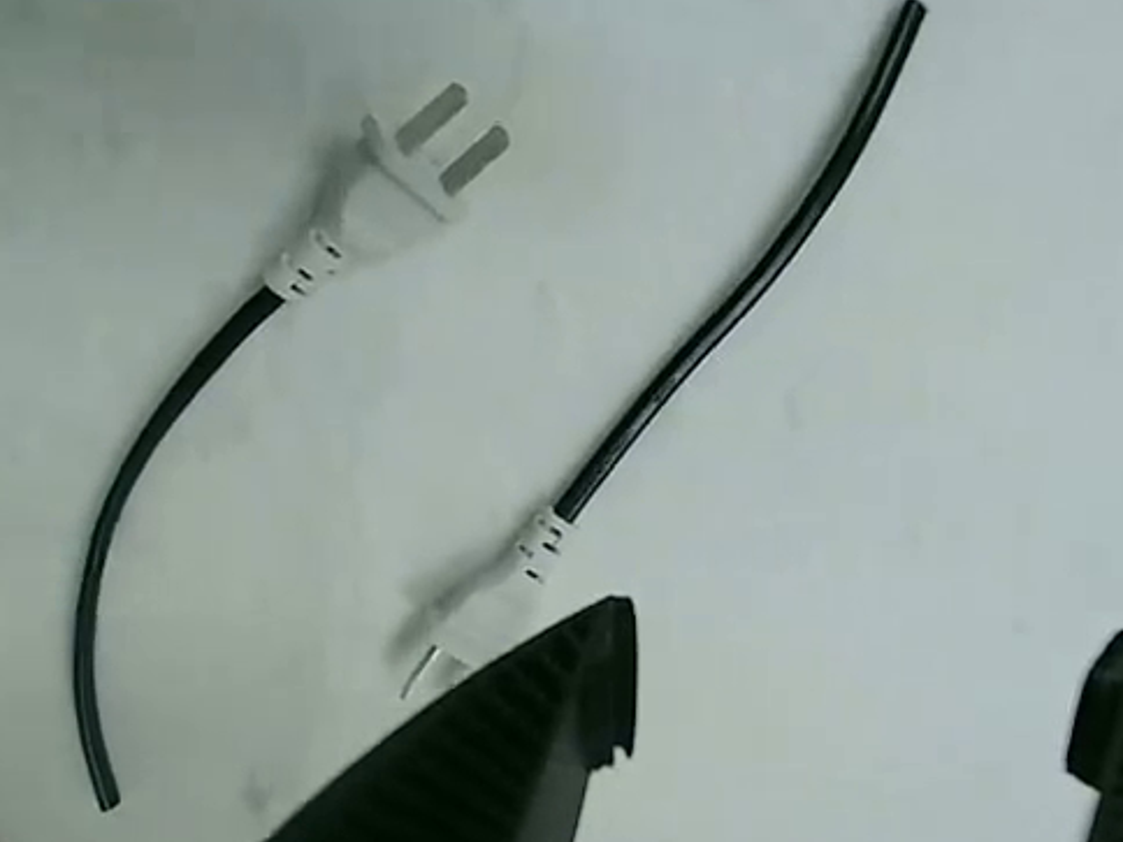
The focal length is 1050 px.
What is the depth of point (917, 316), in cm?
23.8
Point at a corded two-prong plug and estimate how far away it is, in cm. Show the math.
Pixel: (402, 184)
Edges: (341, 273), (465, 91)
Size in pixels = √((465 - 341)² + (273 - 91)²) = 220 px
Physical size ≈ 4.4 cm
Depth = focal length · physical size / size in pixels = 1050 · 4.4 / 220 = 21.0 cm
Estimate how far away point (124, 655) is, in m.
0.23
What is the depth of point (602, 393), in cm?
23.1
